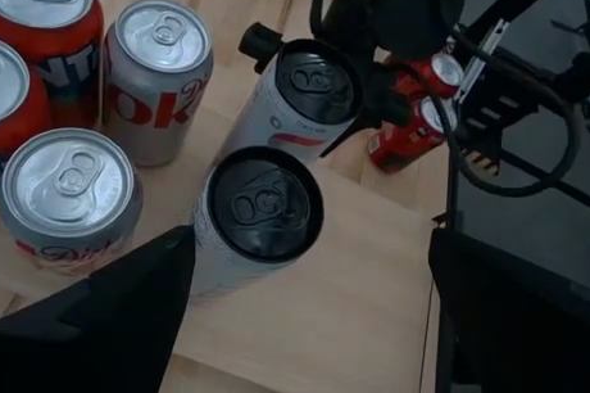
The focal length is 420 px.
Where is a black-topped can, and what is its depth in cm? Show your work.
Position in the image: (257, 217)
Edges: (193, 221), (322, 221)
Size in the image = 322 - 193 = 129 px
Physical size ~ 5.7 cm
Distance = focal length * physical size / size in the image = 420 * 5.7 / 129 = 18.6 cm
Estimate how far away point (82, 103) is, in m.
0.276
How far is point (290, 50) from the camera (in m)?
0.226
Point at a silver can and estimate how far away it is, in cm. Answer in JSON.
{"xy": [68, 195], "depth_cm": 18.0}
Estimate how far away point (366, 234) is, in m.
0.386
